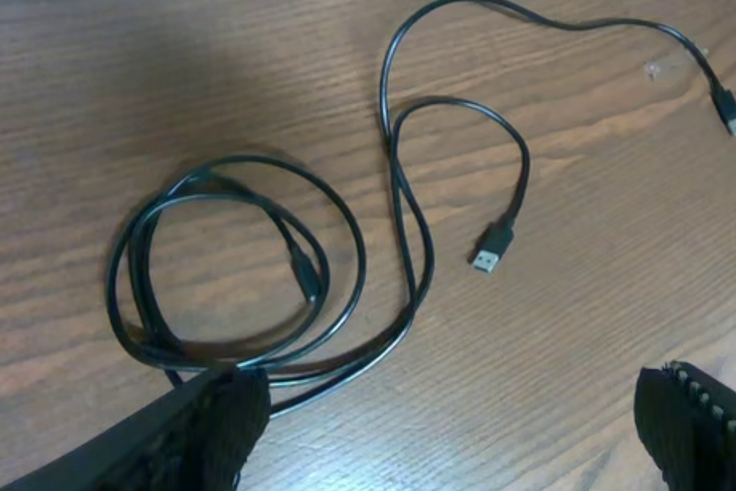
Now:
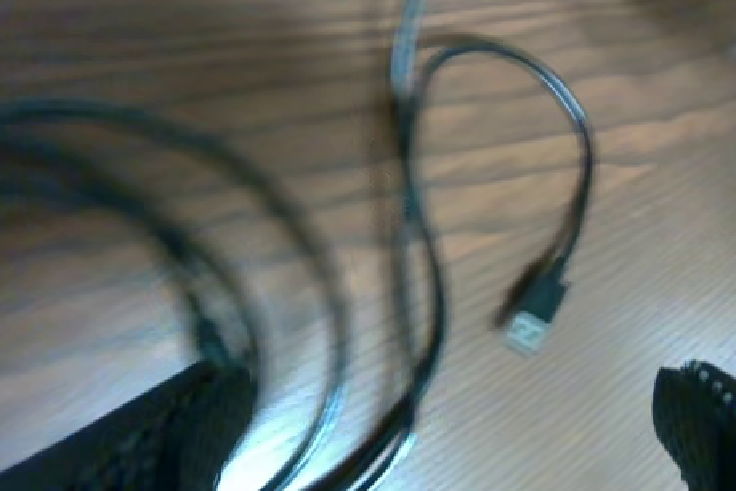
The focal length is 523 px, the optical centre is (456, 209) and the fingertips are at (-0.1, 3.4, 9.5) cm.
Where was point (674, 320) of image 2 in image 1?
[620, 258]
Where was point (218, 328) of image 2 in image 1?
[309, 260]
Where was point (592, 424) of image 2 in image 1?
[556, 326]
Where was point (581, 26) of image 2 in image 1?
[511, 76]
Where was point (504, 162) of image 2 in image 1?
[464, 164]
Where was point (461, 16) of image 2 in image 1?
[424, 87]
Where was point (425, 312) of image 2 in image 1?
[419, 253]
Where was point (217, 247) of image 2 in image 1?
[296, 217]
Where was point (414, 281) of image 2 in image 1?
[411, 235]
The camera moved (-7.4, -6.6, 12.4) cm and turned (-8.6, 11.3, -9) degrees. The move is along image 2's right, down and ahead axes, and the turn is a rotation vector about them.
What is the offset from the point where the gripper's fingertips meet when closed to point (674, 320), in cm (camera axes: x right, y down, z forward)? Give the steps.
Same point in image 1: (620, 258)
Lens distortion: small
With the camera's turn undone = (620, 258) rotated by (8.6, -11.3, 9) degrees = (509, 195)
Parallax in x = 509 - 674 = -165 px
Pixels from centre = 509 - 456 = 53 px
Depth = (focal length × move right - pixels from centre × move ahead) / parallax = (523 × (-7.4) - 53 × 12.4) / (-165) = (-3870.2 - 657.2) / (-165) = -4527.4 / (-165) = 27.4 cm
Right of the camera = (x - centre x) × depth / focal length = (674 - 456) × 27.4 / 523 = 11.4 cm
Down from the camera = (y - centre y) × depth / focal length = (320 - 209) × 27.4 / 523 = 5.8 cm
Offset = (right, down, depth) - fingertips = (11.4, 5.8, 27.4) - (-0.1, 3.4, 9.5) = (11.5, 2.4, 17.9) cm
Between the fingers? no
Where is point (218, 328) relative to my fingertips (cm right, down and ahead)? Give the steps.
Same point in image 1: (309, 260)
Lens distortion: small
With the camera's turn undone = (309, 260) rotated by (8.6, -11.3, 9) degrees = (189, 148)
Parallax in y = 148 - 328 = -180 px
Pixels from centre = 148 - 209 = -61 px
Depth = (focal length × move down - pixels from centre × move ahead) / parallax = (523 × (-6.6) - (-61) × 12.4) / (-180) = (-3451.8 - (-756.4)) / (-180) = -2695.4 / (-180) = 15.0 cm
Right of the camera = (x - centre x) × depth / focal length = (218 - 456) × 15.0 / 523 = -6.8 cm
Down from the camera = (y - centre y) × depth / focal length = (328 - 209) × 15.0 / 523 = 3.4 cm
Offset = (right, down, depth) - fingertips = (-6.8, 3.4, 15.0) - (-0.1, 3.4, 9.5) = (-6.7, 0.0, 5.5) cm
Between the fingers? no
